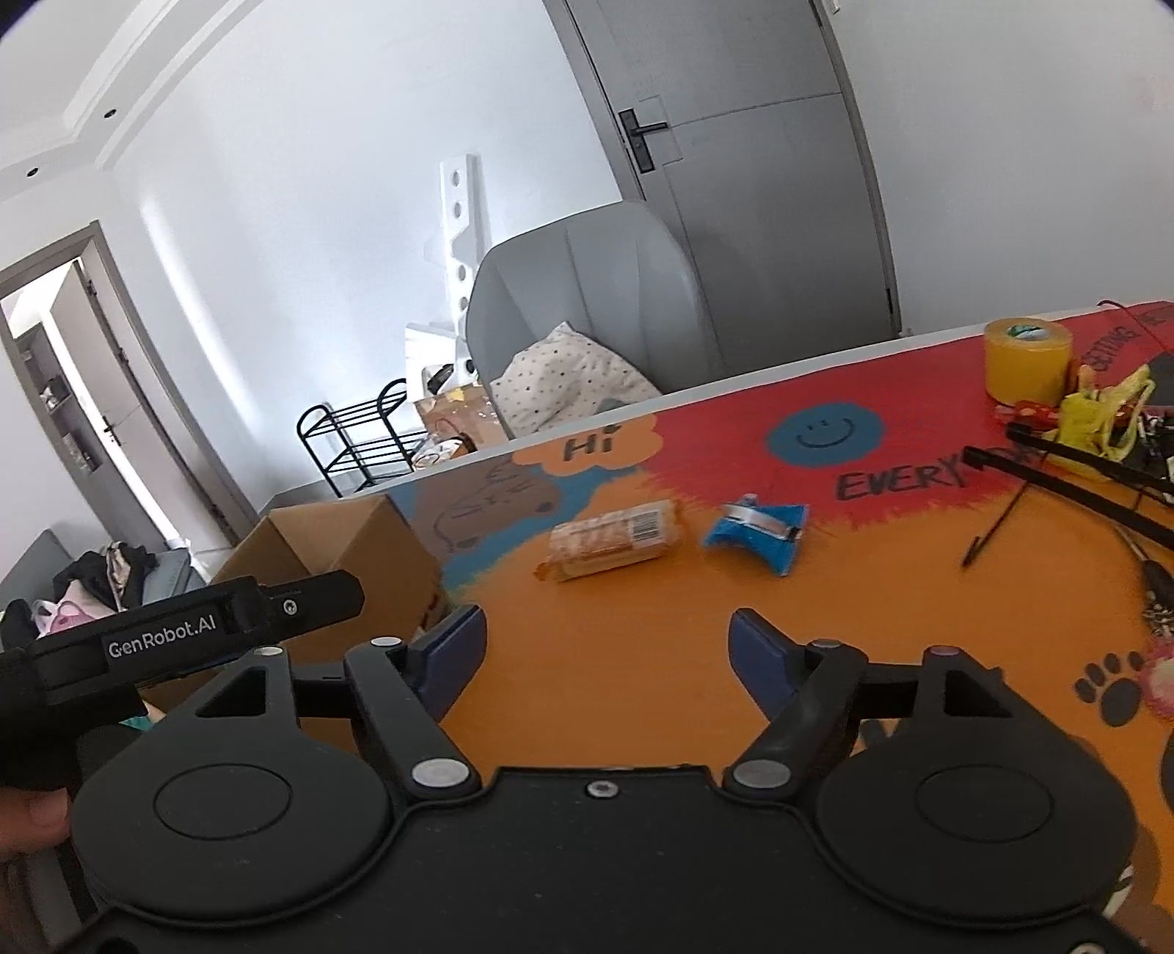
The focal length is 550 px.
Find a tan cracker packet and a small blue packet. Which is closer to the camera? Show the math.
Tan cracker packet: at (613, 540), depth ≈ 35.5 cm
Small blue packet: at (756, 530), depth ≈ 31.1 cm
Compare the depths: 31.1 < 35.5
Closer to the camera: small blue packet
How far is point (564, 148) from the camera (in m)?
1.618
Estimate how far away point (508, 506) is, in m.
0.485
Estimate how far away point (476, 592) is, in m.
0.399
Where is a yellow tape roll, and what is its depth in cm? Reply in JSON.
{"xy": [1028, 357], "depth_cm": 30.7}
